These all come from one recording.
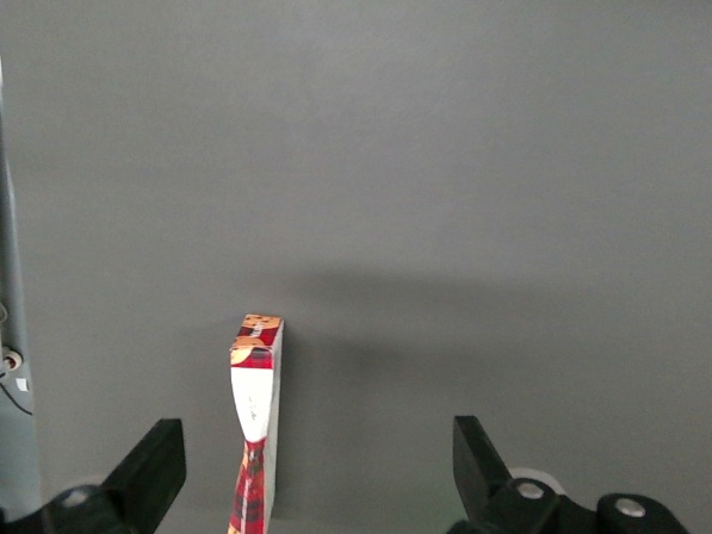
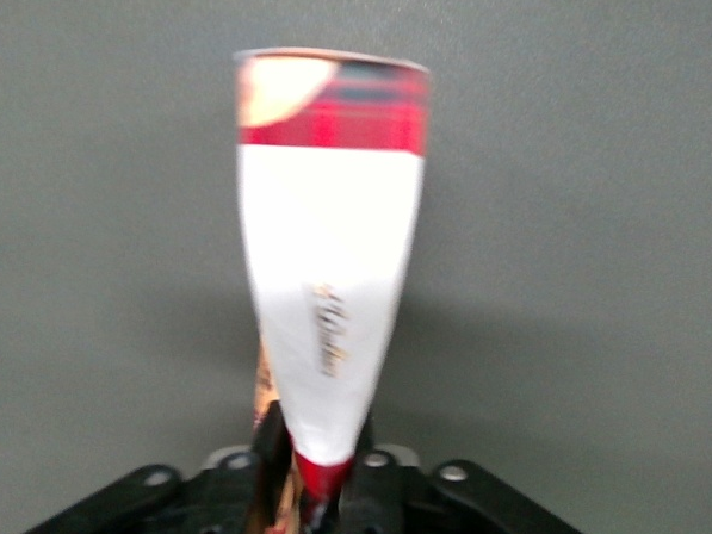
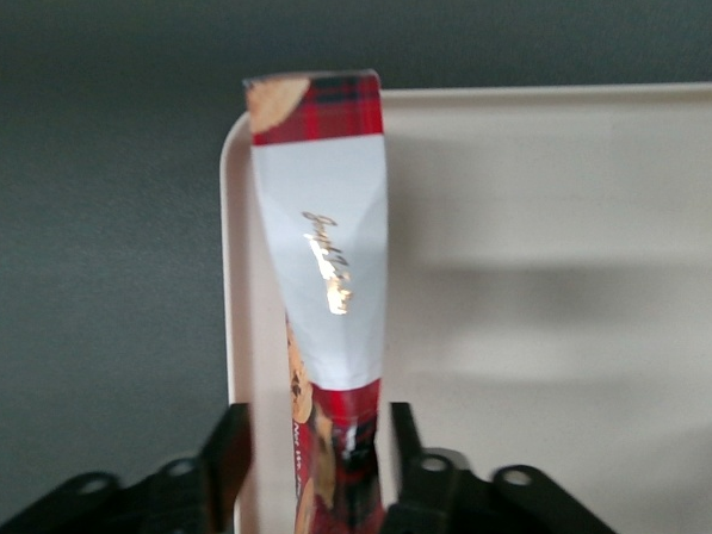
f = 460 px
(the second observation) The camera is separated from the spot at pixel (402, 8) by 17.0 cm.
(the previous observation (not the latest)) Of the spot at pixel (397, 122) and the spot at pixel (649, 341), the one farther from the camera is the spot at pixel (649, 341).
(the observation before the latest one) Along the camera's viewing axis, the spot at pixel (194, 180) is 18.5 cm out.
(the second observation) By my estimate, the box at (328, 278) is 10.0 cm from the camera.
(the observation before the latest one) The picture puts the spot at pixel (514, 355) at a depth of 19.6 cm.
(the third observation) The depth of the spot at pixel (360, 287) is 13.2 cm.
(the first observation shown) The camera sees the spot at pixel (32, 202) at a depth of 47.9 cm.
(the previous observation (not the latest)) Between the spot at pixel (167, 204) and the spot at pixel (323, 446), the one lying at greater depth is the spot at pixel (167, 204).
